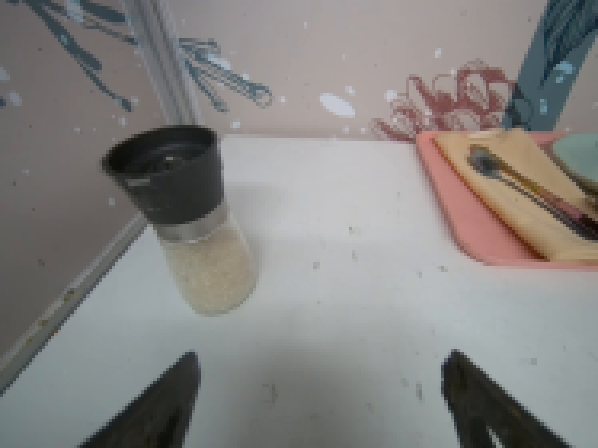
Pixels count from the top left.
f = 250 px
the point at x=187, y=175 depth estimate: 14.5cm
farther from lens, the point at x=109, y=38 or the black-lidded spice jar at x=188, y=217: the point at x=109, y=38
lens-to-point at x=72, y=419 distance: 17.8cm
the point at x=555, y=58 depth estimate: 33.4cm
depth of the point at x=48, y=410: 18.3cm
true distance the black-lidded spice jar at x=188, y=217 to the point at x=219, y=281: 5.9cm
